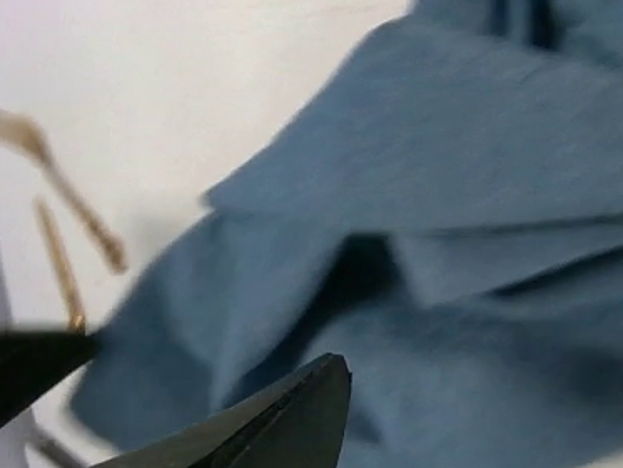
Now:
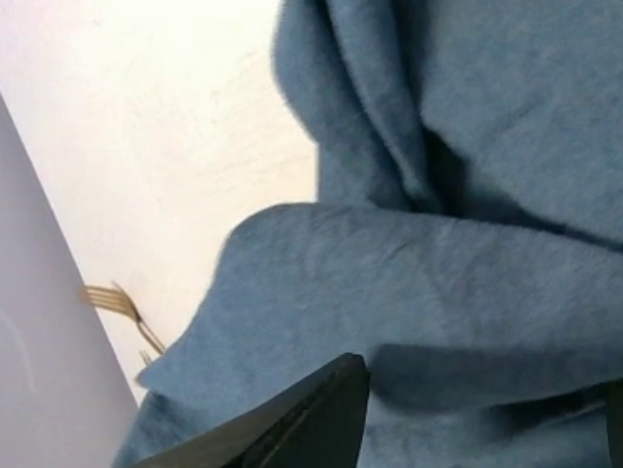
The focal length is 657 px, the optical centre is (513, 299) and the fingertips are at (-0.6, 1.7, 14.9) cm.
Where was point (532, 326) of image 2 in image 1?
out of view
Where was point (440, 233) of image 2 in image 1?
[569, 66]
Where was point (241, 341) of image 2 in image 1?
[349, 140]
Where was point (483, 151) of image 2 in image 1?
[599, 11]
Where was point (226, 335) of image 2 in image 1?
[331, 133]
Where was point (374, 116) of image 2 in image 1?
out of view
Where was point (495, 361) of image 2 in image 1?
[613, 176]
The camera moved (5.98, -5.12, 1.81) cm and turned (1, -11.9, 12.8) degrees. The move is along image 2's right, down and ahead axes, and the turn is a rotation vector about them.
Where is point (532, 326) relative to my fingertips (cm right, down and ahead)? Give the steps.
Same point in image 1: out of view, so can't triangulate
Depth by eye ≈ 14.3 cm
Right of the camera = (x - centre x) × depth / focal length = (532 - 513) × 14.3 / 657 = 0.4 cm
Down from the camera = (y - centre y) × depth / focal length = (326 - 299) × 14.3 / 657 = 0.6 cm
From the fingertips = (right, down, depth) - fingertips = (0.4, 0.6, 14.3) - (-0.6, 1.7, 14.9) = (1.0, -1.1, -0.6) cm
Is that point where the fingertips would close? maybe
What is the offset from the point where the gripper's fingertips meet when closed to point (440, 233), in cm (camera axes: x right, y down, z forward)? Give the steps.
Same point in image 1: (569, 66)
Lens distortion: small
Corrected for the turn = (569, 66) rotated by (-1, 11.9, -12.8) degrees = (655, 49)
Parallax in x = 655 - 440 = 215 px
Pixels from centre = 655 - 513 = 142 px
Depth = (focal length × move right - pixels from centre × move ahead) / parallax = (657 × 5.98 - 142 × 1.81) / 215 = (3928.86 - 257.02) / 215 = 3671.84 / 215 = 17.1 cm
Right of the camera = (x - centre x) × depth / focal length = (440 - 513) × 17.1 / 657 = -1.9 cm
Down from the camera = (y - centre y) × depth / focal length = (233 - 299) × 17.1 / 657 = -1.7 cm
From the fingertips = (right, down, depth) - fingertips = (-1.9, -1.7, 17.1) - (-0.6, 1.7, 14.9) = (-1.3, -3.4, 2.2) cm
Is that point where the fingertips would close? no
